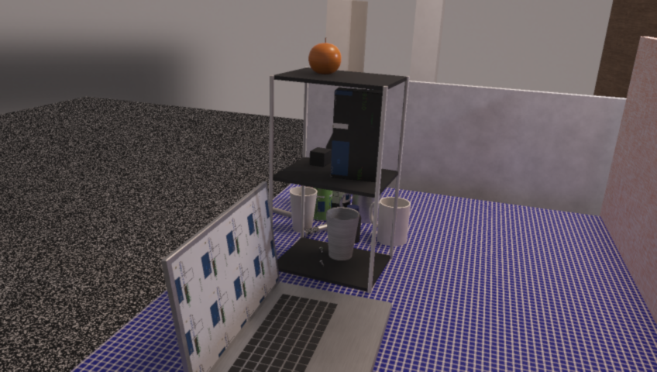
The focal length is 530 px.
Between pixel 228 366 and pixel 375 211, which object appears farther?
pixel 375 211

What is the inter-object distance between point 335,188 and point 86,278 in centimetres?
190.5

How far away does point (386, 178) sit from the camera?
3.609ft

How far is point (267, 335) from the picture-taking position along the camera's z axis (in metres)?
0.899

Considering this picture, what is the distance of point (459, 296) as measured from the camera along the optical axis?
1.075 meters

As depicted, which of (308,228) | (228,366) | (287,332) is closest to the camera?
(228,366)

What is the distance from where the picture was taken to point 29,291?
235.7 centimetres

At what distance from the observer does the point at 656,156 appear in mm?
1136

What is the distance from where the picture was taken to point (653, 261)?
1069 millimetres

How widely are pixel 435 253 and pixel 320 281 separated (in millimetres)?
313

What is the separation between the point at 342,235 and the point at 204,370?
461 millimetres

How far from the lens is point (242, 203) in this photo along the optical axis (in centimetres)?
91.4

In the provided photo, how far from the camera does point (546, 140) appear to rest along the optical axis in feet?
5.188

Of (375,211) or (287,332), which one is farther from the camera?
(375,211)

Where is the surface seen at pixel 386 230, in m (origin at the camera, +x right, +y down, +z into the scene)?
(0.140, 0.108, 1.279)

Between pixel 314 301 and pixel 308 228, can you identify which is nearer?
pixel 314 301

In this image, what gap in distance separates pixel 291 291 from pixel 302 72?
0.440m

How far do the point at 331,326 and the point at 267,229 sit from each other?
22.2cm

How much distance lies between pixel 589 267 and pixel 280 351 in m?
0.775

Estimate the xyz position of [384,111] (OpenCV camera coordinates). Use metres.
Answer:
(0.101, -0.134, 0.949)

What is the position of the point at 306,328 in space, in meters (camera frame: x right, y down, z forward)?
(-0.039, 0.250, 0.923)

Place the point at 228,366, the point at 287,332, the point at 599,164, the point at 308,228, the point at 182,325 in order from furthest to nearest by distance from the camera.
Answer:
the point at 599,164
the point at 308,228
the point at 287,332
the point at 228,366
the point at 182,325

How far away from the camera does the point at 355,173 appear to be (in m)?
1.076
